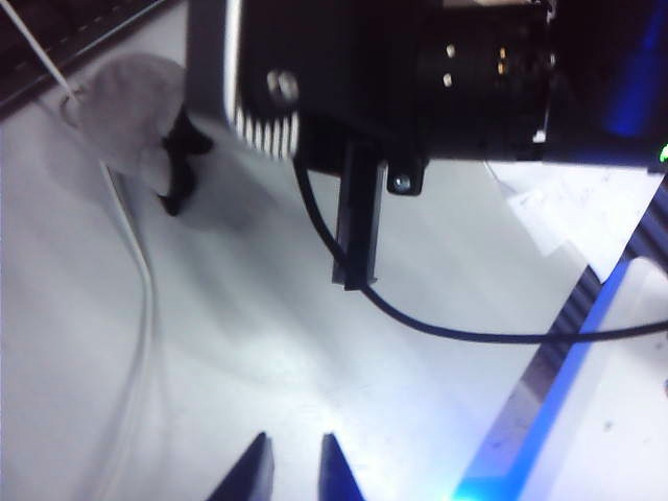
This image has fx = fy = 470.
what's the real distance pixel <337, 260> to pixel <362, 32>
9.4 cm
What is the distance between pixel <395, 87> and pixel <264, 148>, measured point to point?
6.7 cm
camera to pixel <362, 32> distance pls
14.1 cm
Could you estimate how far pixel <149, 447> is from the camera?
23.2 cm
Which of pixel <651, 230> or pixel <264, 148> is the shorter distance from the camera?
pixel <264, 148>
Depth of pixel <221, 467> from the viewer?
24.3 cm
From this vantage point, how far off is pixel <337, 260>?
20.4 cm
